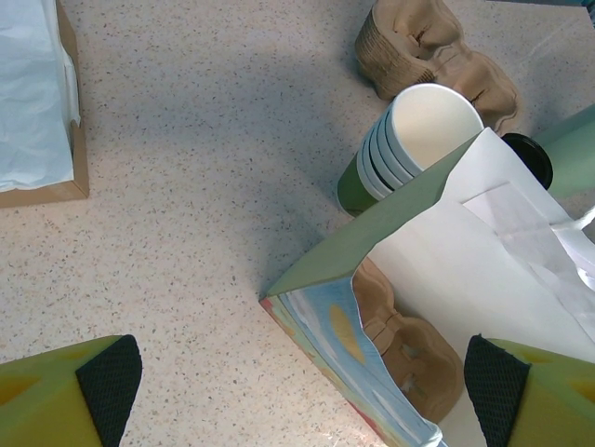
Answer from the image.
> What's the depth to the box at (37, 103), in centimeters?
roughly 33 cm
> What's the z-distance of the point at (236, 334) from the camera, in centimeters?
roughly 38 cm
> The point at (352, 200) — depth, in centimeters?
roughly 40 cm
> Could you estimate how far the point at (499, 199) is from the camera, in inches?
roughly 8 in
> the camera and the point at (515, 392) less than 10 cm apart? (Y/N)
Y
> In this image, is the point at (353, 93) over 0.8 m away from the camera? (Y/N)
N
